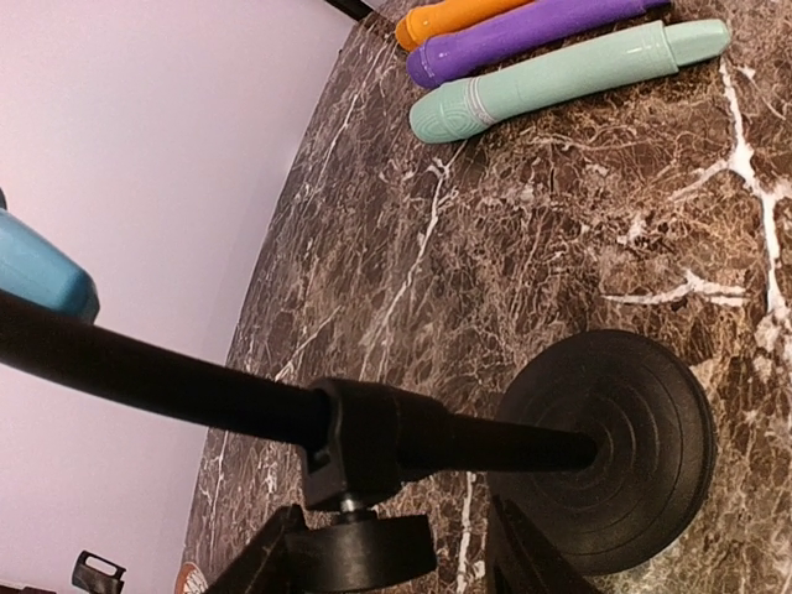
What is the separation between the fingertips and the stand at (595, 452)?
roughly 10.2 cm

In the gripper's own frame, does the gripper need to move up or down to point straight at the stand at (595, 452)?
down

